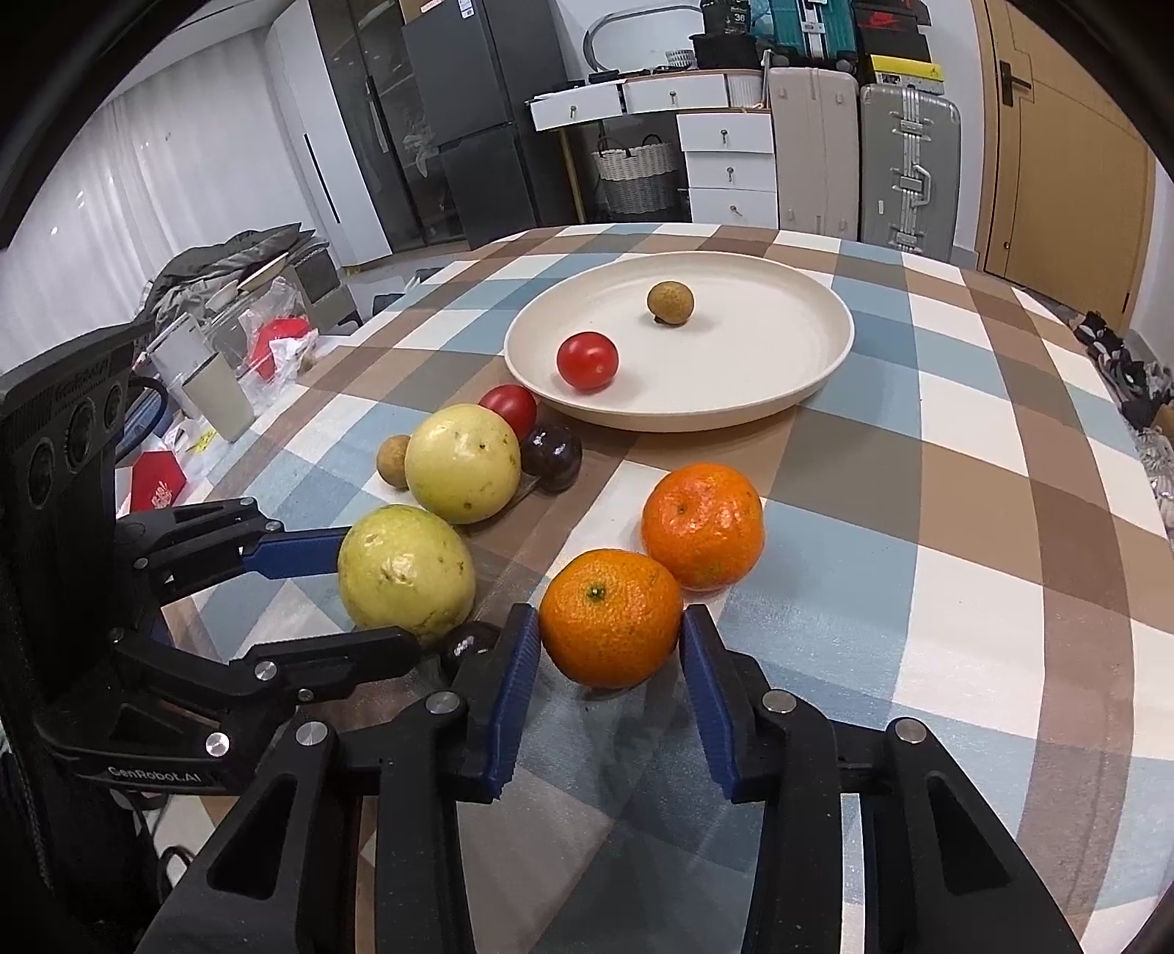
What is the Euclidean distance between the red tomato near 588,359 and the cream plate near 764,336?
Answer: 5 inches.
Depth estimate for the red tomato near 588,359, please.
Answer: 9 inches.
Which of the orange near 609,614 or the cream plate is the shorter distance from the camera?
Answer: The orange.
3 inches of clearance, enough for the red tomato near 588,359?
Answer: Yes.
